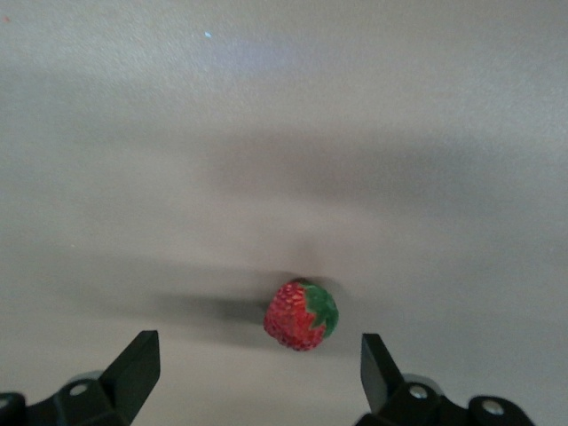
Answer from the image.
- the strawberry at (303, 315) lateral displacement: 2 centimeters right
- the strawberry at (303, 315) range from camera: 16 centimeters
